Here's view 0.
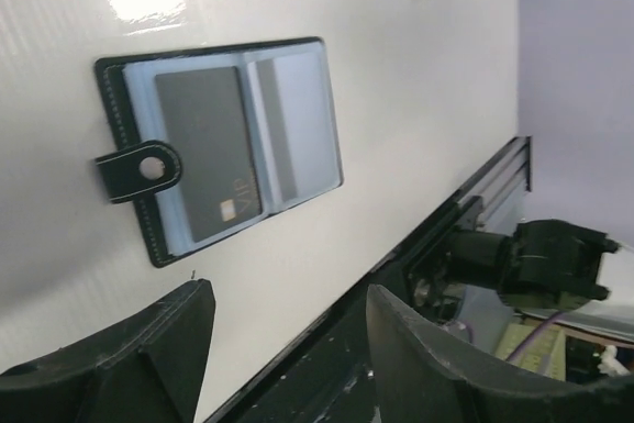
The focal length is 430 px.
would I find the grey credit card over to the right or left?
left

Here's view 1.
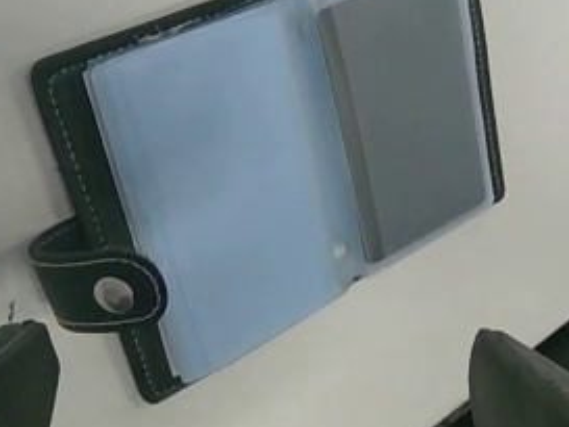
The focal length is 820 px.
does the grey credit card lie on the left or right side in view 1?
right

